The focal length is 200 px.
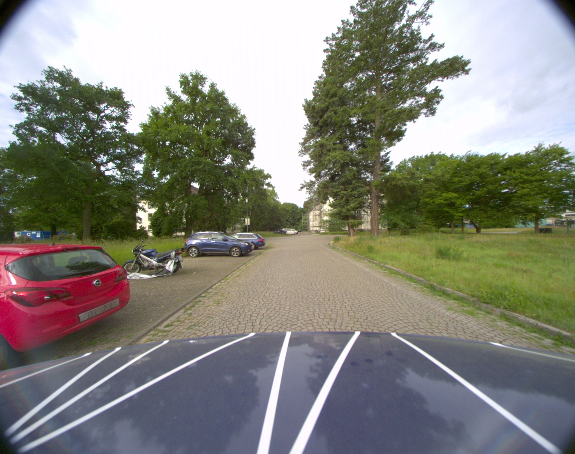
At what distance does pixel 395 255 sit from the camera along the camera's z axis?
8904 mm

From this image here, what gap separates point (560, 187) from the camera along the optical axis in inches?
795

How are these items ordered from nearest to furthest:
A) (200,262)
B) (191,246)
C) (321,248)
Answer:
(200,262)
(191,246)
(321,248)

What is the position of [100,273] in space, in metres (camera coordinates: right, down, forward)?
(-3.20, 0.79, 3.50)

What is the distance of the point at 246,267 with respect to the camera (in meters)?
9.71

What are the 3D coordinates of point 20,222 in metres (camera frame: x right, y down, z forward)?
(-43.03, -0.72, 33.28)

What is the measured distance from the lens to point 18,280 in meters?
2.51

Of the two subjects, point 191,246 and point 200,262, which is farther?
point 191,246

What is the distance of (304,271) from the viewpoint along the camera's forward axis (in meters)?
8.10

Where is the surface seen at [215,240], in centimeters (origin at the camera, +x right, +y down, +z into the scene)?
(-491, 93, 1394)

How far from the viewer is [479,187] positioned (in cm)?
2661

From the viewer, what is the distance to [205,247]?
12.5 m

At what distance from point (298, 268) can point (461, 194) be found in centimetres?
2996

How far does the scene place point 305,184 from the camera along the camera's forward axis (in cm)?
2896

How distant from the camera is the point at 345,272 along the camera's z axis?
7960 millimetres

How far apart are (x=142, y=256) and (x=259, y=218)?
6321 cm

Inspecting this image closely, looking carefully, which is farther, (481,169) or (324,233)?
(324,233)

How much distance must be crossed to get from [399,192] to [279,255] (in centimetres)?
1587

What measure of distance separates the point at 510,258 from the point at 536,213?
2337cm

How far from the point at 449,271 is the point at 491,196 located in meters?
28.9

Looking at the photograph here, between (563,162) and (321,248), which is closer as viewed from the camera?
(321,248)

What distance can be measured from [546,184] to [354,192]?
18791 mm

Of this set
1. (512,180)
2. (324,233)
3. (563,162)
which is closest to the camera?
(563,162)
